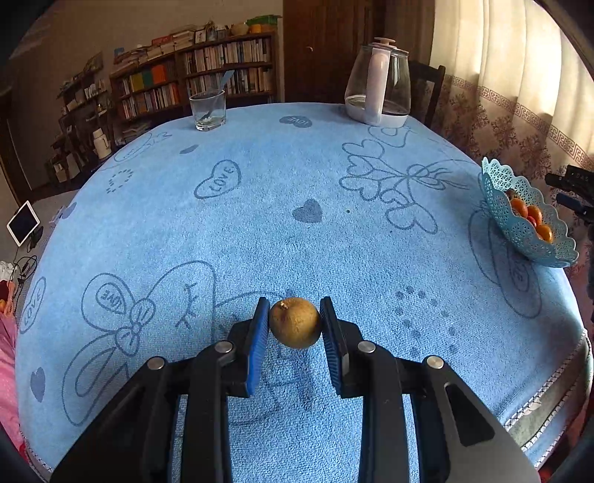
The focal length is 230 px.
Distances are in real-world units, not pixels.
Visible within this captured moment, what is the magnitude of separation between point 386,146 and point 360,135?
0.179 feet

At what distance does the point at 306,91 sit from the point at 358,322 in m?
2.057

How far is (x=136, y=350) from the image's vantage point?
0.126 metres

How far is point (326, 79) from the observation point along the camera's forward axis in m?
1.572

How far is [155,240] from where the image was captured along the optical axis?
7.92 inches

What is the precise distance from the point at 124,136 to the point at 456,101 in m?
2.742

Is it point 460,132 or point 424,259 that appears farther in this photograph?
point 460,132

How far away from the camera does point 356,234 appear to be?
207 mm

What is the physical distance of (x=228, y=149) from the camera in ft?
1.060

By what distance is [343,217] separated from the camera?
0.730 ft

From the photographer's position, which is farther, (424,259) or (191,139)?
(191,139)

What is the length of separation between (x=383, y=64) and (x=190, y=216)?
1.297 ft

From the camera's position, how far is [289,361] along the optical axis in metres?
0.130

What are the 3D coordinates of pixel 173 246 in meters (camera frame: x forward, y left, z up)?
(0.196, 0.115, -0.001)

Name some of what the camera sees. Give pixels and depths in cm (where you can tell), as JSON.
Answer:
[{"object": "white handle", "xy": [378, 86], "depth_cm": 31.4}, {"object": "small brown round fruit", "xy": [294, 322], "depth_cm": 10.3}, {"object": "light blue lattice fruit basket", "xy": [526, 237]}, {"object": "drinking glass", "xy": [208, 110]}, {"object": "blue tablecloth", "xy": [259, 222], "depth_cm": 21.8}]

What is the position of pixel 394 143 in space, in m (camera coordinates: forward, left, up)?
(0.347, -0.176, 0.179)

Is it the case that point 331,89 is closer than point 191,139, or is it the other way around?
point 191,139

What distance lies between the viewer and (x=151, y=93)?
1.465m
